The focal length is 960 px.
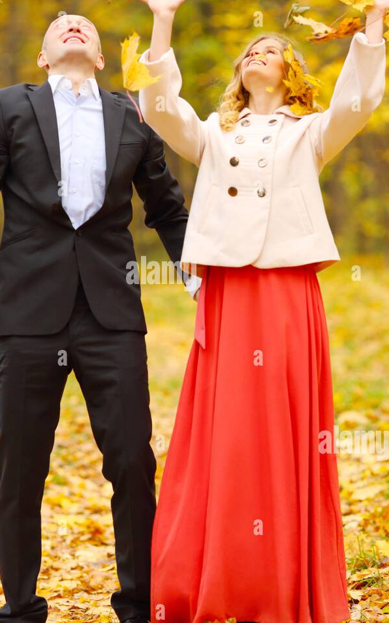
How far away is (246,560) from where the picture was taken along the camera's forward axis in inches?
136

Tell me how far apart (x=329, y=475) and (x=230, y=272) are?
0.84 m

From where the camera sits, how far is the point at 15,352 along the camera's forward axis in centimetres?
352

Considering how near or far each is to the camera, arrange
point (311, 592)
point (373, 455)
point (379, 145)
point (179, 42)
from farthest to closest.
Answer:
point (379, 145)
point (179, 42)
point (373, 455)
point (311, 592)

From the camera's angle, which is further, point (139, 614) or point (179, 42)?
point (179, 42)

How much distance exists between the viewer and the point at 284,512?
342 centimetres

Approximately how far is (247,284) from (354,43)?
36.3 inches

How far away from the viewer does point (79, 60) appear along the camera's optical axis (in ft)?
12.1

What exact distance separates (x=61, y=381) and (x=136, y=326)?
0.35 m

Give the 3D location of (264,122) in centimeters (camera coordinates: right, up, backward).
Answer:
(26, 71, -361)

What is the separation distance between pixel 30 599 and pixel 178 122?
1867mm

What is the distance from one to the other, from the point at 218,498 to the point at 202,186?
115cm

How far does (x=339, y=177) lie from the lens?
23174 millimetres

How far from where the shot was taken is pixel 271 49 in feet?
12.0

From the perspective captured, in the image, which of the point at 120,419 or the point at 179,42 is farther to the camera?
the point at 179,42

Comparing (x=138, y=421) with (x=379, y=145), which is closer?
(x=138, y=421)

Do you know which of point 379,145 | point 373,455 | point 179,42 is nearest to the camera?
point 373,455

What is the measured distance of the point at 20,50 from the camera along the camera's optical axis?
2029cm

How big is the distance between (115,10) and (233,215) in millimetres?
15750

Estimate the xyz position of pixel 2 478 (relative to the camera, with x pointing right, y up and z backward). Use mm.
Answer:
(-721, -626, -3572)

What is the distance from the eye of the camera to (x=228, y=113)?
3661 millimetres

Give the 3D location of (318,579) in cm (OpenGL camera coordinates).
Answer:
(44, -96, -344)

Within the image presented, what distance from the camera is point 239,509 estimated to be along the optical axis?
3461mm
